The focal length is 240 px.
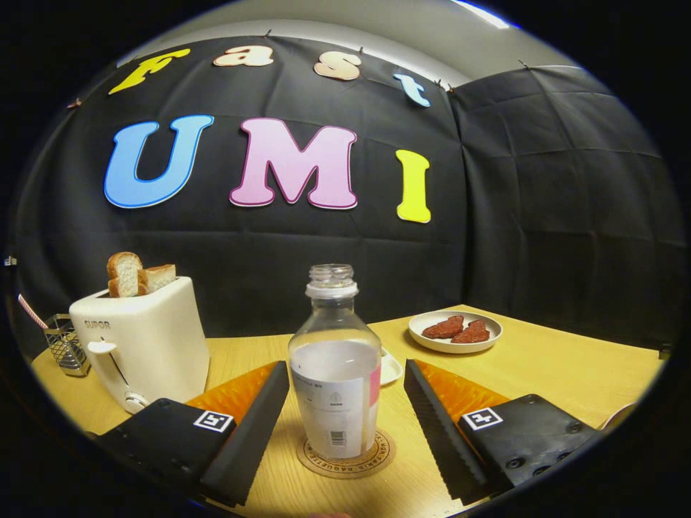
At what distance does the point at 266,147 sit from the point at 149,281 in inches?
19.15

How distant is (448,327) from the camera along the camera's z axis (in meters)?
0.448

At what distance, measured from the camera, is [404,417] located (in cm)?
20.5

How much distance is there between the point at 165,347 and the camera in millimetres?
153

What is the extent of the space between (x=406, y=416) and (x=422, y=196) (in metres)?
0.780

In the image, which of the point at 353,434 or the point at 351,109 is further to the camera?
the point at 351,109

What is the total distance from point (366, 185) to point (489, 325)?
0.546 m

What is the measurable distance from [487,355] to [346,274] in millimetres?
372

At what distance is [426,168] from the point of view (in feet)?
2.665

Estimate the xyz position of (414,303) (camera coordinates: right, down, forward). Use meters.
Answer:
(0.241, 0.178, 0.779)

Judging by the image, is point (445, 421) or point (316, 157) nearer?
point (445, 421)

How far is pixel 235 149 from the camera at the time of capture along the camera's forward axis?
0.485 m

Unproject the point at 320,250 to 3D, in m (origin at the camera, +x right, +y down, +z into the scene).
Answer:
(-0.063, -0.027, 0.599)

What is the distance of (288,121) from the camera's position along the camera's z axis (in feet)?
1.793

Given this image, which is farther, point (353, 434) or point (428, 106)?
point (428, 106)

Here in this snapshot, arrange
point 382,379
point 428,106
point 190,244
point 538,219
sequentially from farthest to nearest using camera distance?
point 428,106 → point 538,219 → point 190,244 → point 382,379

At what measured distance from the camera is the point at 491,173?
877 mm

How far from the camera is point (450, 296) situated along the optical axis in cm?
89.0

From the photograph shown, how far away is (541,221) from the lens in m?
0.707

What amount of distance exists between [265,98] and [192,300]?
0.648 meters

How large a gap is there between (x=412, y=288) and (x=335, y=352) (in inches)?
27.32

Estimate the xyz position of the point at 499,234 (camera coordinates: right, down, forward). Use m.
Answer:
(0.673, -0.129, 0.871)

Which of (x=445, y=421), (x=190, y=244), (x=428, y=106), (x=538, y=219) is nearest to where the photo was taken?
(x=445, y=421)
